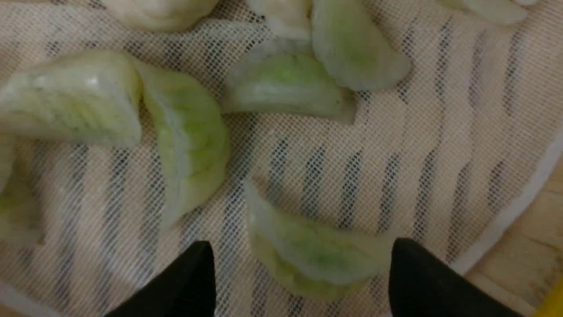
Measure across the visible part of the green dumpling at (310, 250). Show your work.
Physical size ≈ 5.2 cm
Edges: (247, 227), (379, 275)
Size in the image = sqrt((379 - 247)^2 + (275 - 227)^2) = 140 px
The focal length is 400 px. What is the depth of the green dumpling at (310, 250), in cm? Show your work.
Distance = focal length * physical size / size in the image = 400 * 5.2 / 140 = 14.9 cm
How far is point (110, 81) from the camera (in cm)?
11.6
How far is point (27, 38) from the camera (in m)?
0.134
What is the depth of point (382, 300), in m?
0.154
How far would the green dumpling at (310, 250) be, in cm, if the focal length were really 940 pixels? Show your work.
Distance = focal length * physical size / size in the image = 940 * 5.2 / 140 = 34.9 cm
